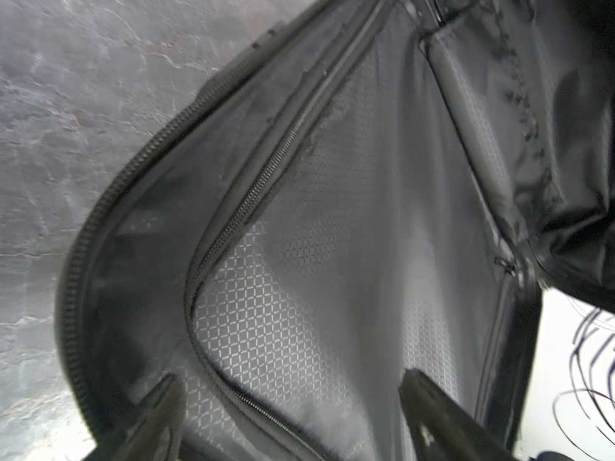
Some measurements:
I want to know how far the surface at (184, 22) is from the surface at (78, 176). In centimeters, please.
12.5
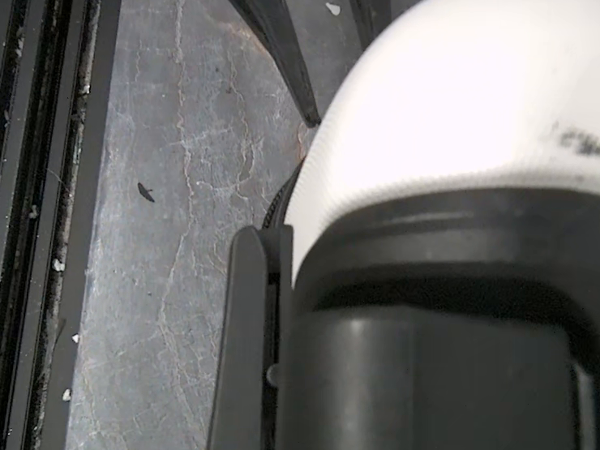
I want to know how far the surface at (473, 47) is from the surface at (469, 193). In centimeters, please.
3.0
